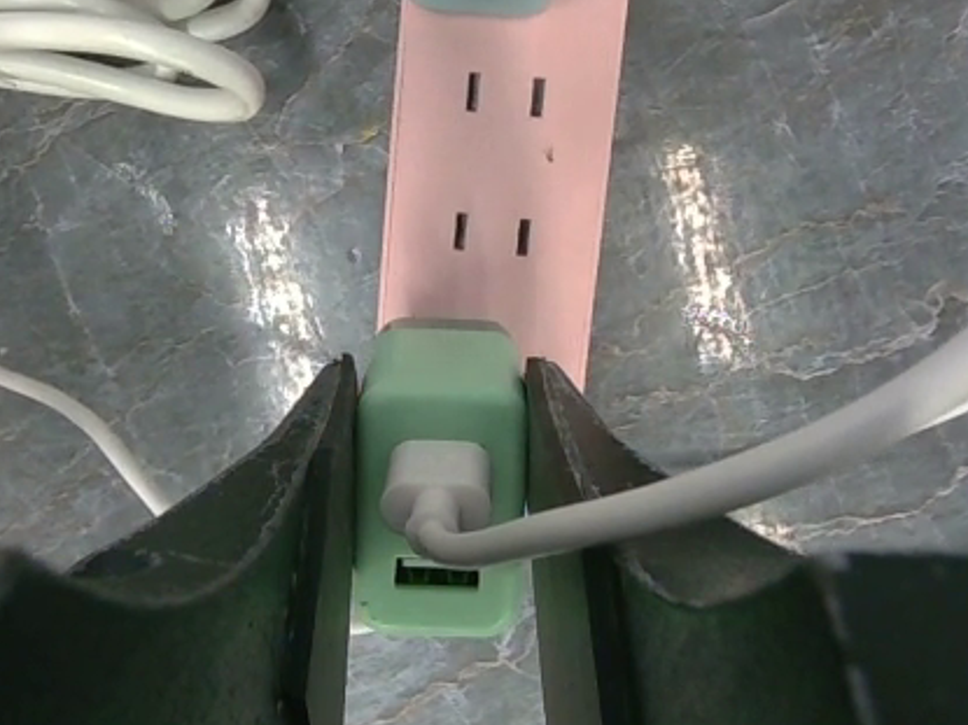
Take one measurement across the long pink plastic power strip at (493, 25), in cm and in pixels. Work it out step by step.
Real span: about 4.4 cm
Endpoints: (401, 15), (623, 41)
Apparent span = sqrt((623 - 401)^2 + (41 - 15)^2) = 224 px
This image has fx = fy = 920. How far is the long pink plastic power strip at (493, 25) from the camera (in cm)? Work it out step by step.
Depth = focal length * real span / apparent span = 920 * 4.4 / 224 = 18.1 cm
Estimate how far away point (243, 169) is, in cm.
21.4
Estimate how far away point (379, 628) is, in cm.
13.3
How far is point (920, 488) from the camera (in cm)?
21.4
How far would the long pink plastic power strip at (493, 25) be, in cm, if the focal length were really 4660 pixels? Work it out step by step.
Depth = focal length * real span / apparent span = 4660 * 4.4 / 224 = 91.5 cm
